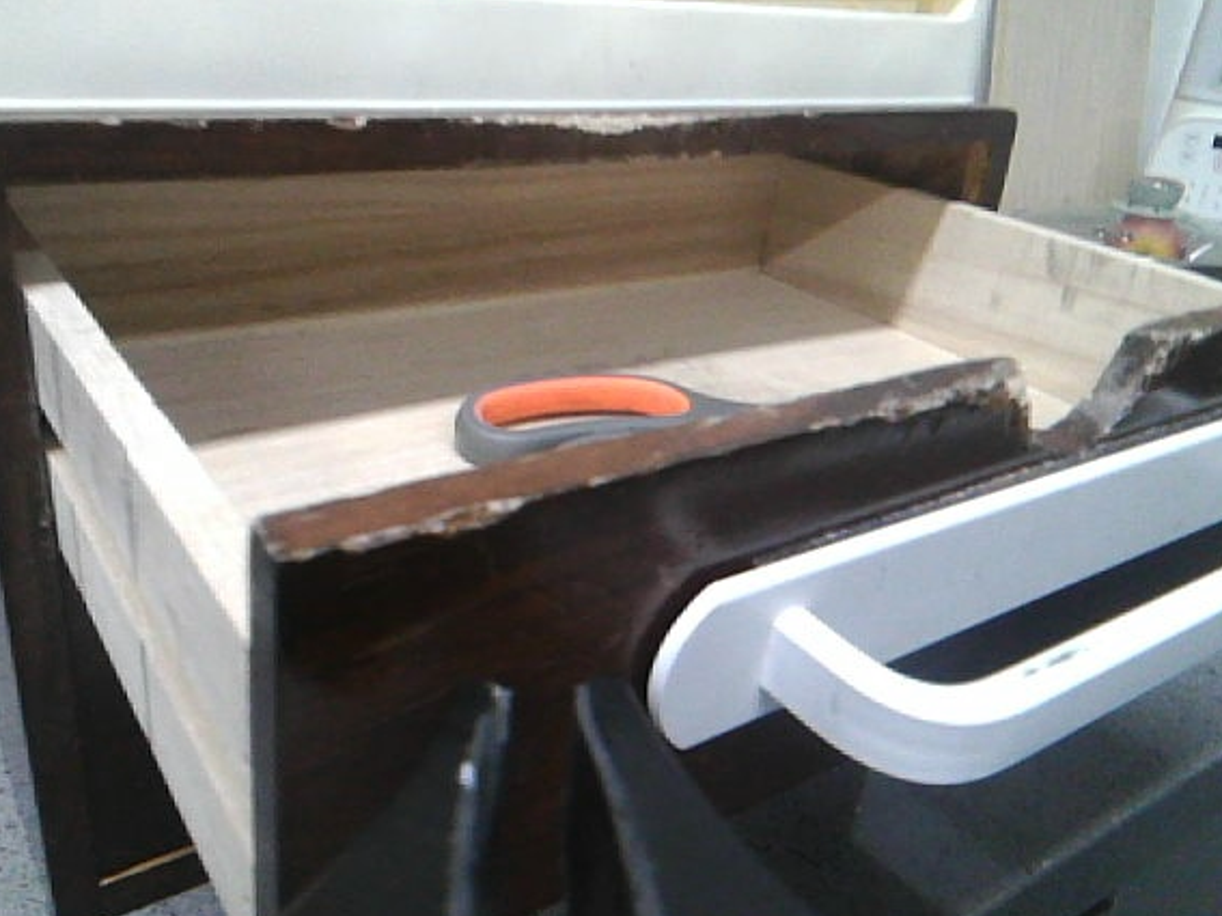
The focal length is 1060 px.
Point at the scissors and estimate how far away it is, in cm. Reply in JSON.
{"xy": [526, 419], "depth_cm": 30.2}
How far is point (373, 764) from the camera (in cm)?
13.1
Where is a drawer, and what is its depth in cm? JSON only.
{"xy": [257, 345], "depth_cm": 33.4}
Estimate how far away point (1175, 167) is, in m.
1.151
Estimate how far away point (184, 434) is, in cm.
27.9
